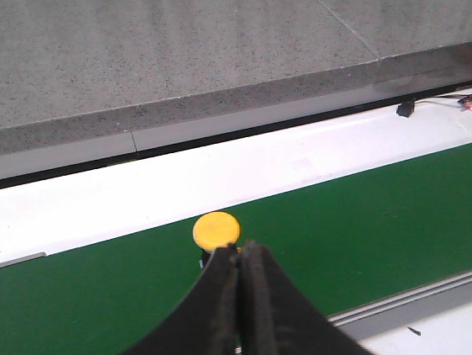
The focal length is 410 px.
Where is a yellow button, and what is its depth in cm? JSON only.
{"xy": [217, 229], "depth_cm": 25.4}
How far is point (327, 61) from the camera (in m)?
0.60
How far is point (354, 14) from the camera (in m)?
0.71
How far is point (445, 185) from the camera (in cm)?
44.8
